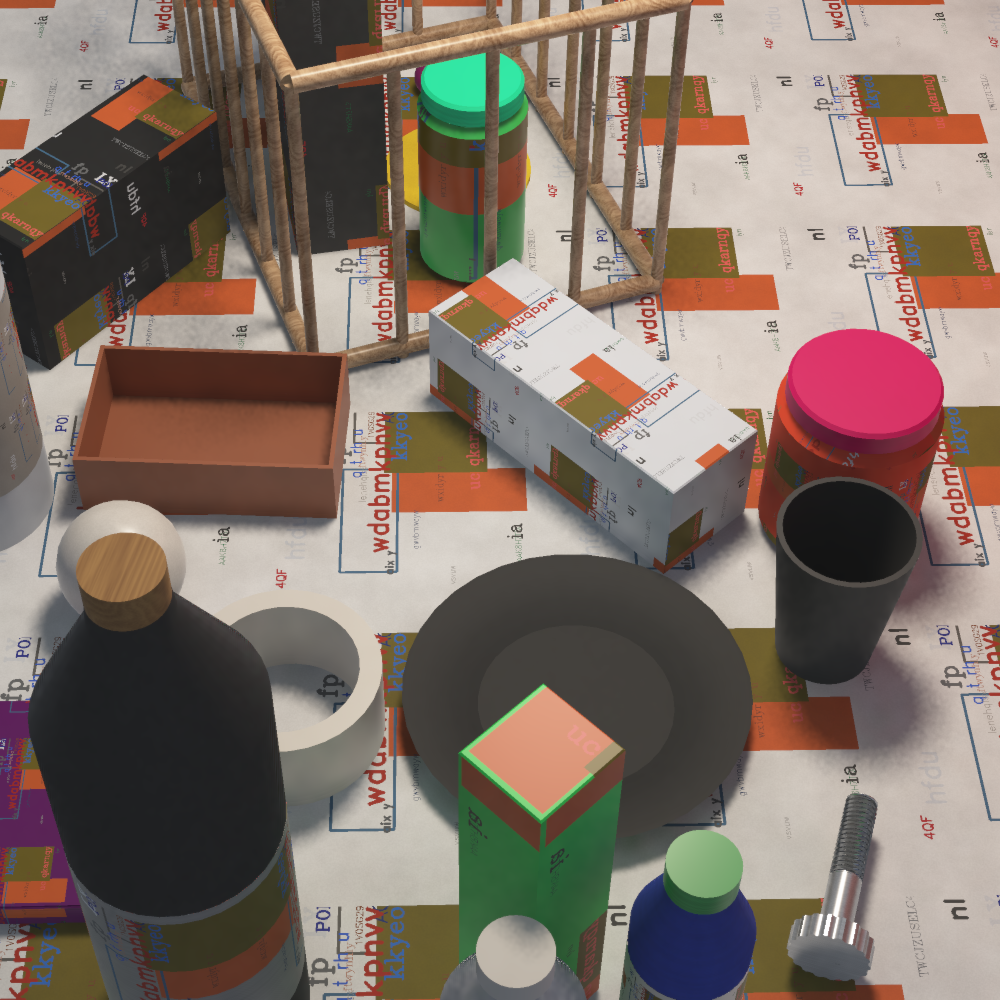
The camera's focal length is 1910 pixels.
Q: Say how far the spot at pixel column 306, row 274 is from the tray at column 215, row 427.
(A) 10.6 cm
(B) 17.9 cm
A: A
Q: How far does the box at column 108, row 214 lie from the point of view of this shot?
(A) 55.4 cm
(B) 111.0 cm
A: B
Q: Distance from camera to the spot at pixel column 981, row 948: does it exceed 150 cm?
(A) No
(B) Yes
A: A
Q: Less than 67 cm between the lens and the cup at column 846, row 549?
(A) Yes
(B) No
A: B
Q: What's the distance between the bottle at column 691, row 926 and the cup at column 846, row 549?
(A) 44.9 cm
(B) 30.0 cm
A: B
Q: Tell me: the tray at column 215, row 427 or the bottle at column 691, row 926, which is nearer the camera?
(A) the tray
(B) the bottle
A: B
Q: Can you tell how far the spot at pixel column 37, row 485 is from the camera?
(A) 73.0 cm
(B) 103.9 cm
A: B
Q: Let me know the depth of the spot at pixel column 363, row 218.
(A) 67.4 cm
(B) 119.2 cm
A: B
